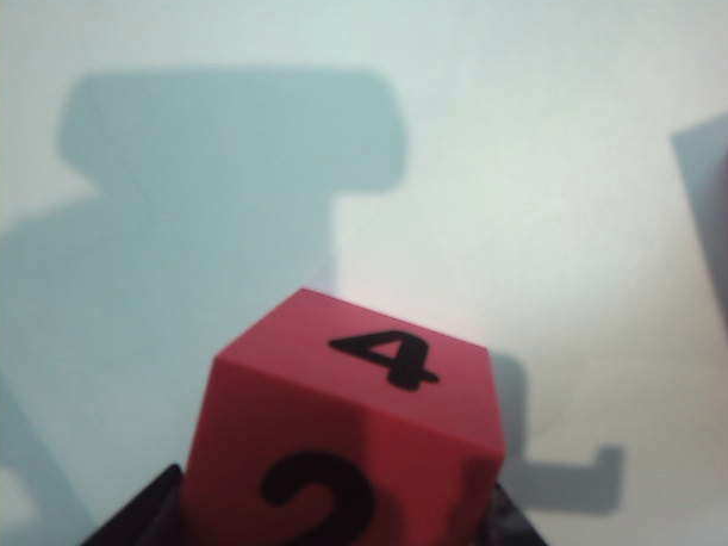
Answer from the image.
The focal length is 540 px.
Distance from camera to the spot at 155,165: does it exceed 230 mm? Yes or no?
No.
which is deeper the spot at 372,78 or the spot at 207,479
The spot at 372,78 sits farther back.
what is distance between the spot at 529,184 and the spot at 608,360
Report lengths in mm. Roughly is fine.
My estimate is 47 mm.
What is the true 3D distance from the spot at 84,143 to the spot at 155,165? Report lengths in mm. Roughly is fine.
They're about 19 mm apart.
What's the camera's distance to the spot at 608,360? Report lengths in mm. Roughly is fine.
Estimated at 130 mm.
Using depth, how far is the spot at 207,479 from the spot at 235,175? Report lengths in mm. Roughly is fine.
approx 72 mm
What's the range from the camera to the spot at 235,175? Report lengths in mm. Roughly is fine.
134 mm or so.
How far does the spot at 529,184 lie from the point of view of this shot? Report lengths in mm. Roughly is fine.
About 124 mm from the camera.
